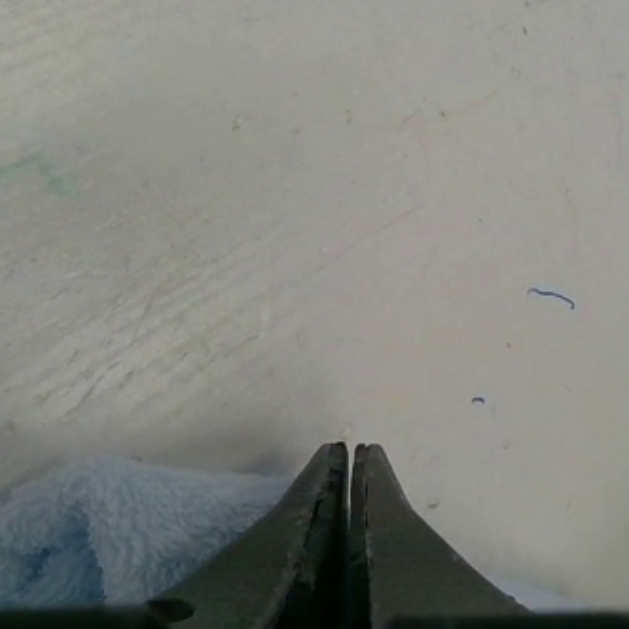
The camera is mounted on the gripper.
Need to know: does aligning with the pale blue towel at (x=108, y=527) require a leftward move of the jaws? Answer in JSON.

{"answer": true}

